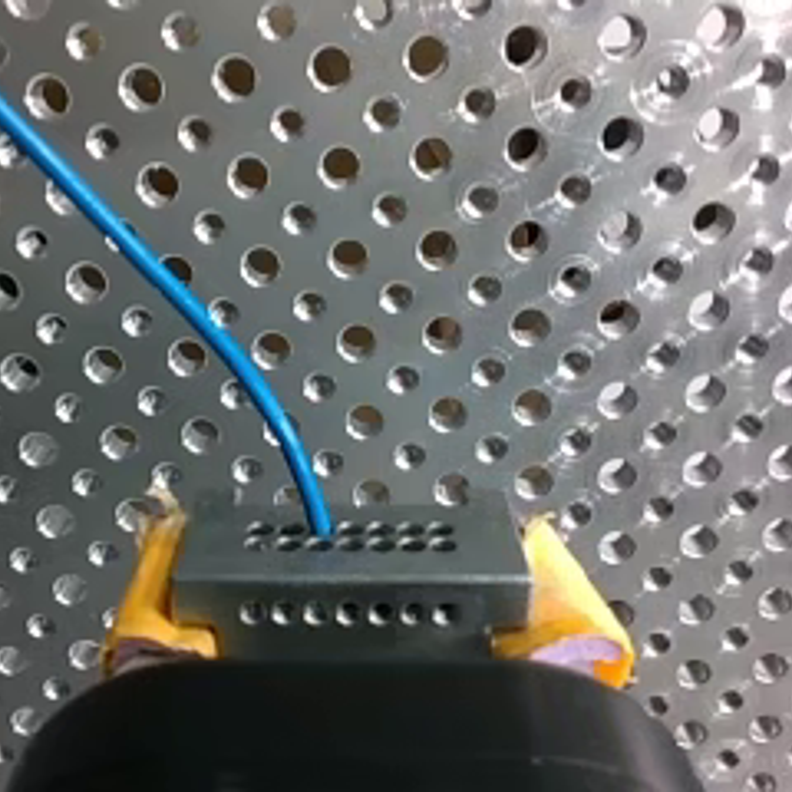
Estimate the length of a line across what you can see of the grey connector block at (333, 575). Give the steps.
Real size ≈ 4.0 cm
Edge pixels: (176, 575), (526, 575)
Size in pixels = 526 − 176 = 350 px
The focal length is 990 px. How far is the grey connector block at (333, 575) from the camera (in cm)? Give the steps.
Depth = focal length × real size / size in pixels = 990 × 4.0 / 350 = 11.3 cm
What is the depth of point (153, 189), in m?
0.22
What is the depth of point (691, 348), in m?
0.23
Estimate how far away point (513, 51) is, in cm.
20.9
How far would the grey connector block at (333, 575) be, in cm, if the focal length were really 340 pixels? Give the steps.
Depth = focal length × real size / size in pixels = 340 × 4.0 / 350 = 3.9 cm
